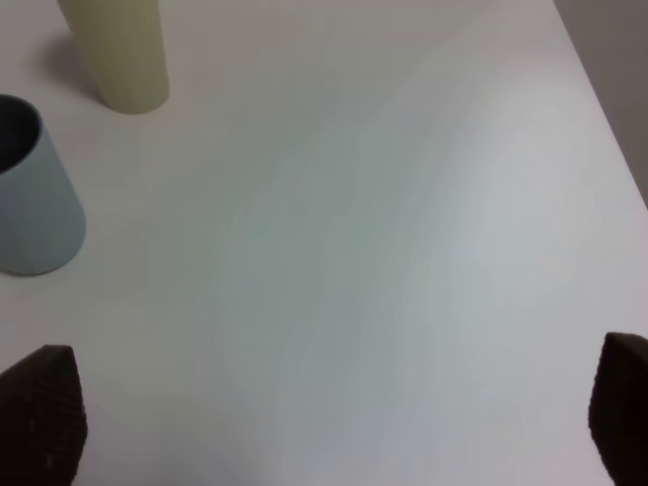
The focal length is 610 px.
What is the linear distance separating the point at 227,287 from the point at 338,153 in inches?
5.22

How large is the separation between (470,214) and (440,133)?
0.076 m

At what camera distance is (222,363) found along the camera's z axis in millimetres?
330

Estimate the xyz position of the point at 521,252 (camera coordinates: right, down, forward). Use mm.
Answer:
(127, 4, 389)

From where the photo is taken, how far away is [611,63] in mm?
597

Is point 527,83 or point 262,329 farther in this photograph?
point 527,83

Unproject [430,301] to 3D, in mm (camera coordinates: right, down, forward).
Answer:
(65, 32, 362)

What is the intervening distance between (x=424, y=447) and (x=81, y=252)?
0.741 ft

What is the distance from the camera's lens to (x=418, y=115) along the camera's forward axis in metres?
0.458

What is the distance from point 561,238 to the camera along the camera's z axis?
398 millimetres

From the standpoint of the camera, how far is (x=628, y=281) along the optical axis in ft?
1.257

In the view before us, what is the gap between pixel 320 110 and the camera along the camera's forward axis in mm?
455

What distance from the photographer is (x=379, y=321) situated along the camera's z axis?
35.2 cm

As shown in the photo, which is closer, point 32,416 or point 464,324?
point 32,416

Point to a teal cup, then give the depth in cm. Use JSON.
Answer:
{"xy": [30, 196], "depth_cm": 29.7}

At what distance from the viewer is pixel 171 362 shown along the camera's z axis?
0.329m

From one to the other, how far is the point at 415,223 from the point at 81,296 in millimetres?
208

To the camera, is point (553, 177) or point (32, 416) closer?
point (32, 416)

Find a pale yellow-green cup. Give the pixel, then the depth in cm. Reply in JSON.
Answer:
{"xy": [117, 50], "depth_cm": 38.1}
